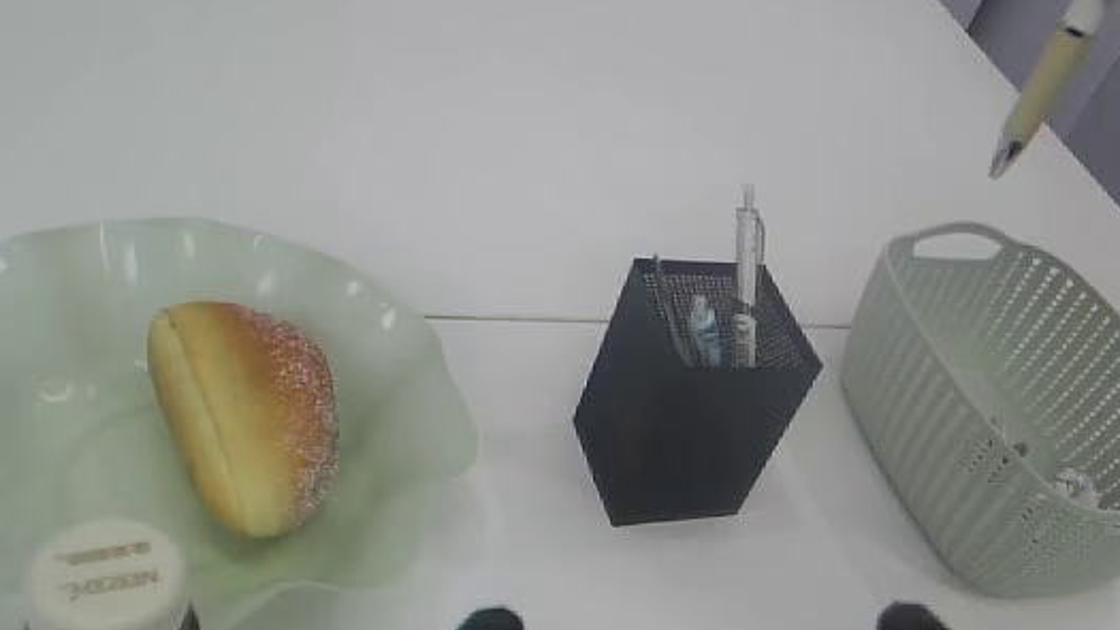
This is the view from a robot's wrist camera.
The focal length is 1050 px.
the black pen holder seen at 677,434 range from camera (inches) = 18.3
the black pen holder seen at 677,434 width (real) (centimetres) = 9.7
